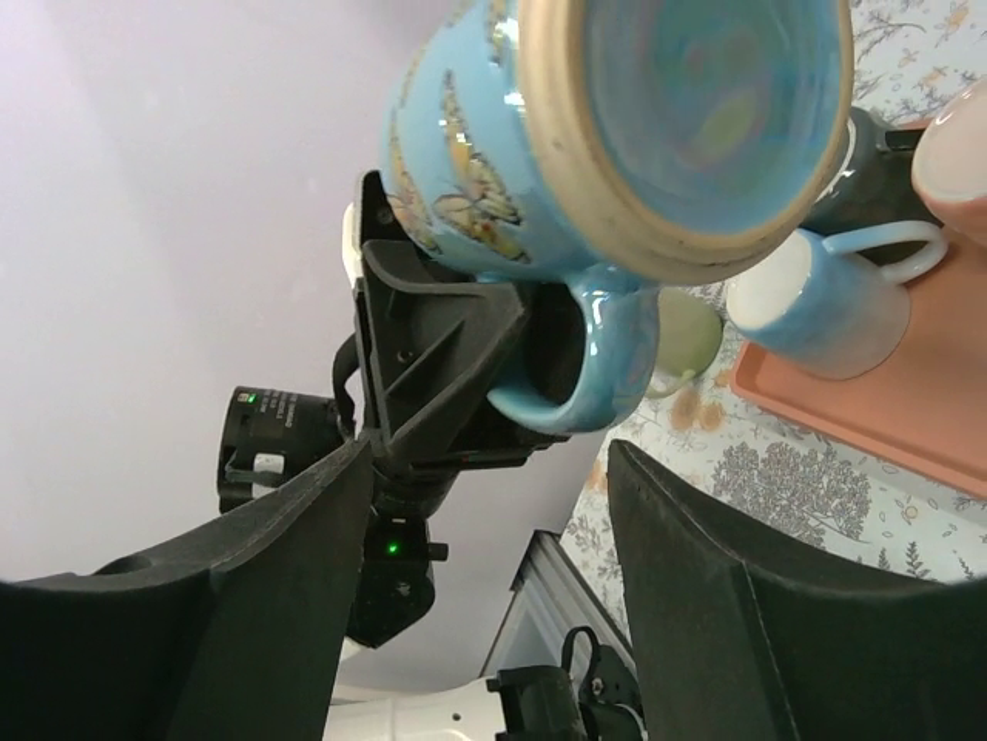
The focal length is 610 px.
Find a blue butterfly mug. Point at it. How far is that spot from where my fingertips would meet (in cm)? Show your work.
Where the fingertips would meet: pixel (488, 455), depth ≈ 14.9 cm
Blue butterfly mug: pixel (611, 150), depth ≈ 10.7 cm
Ahead = object depth - fingertip depth = 10.7 - 14.9 = -4.2 cm
Right of the fingertips ≈ 2.2 cm
Down from the fingertips ≈ -5.9 cm
Straight-line distance = √(ahead² + right² + down²) = √((-4.2)² + 2.2² + (-5.9)²) = 7.6 cm
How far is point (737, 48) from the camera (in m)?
0.112
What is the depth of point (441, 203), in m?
0.155
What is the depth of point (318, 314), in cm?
66.6
